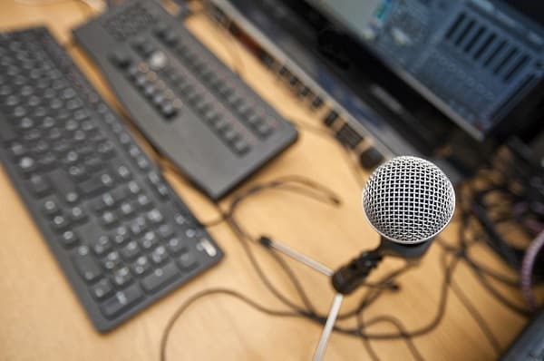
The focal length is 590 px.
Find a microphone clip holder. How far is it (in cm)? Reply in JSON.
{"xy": [355, 272], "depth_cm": 45.4}
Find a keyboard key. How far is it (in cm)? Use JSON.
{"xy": [121, 300], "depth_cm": 45.7}
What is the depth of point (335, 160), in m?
0.600
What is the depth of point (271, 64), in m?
0.654
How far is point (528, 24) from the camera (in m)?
0.457
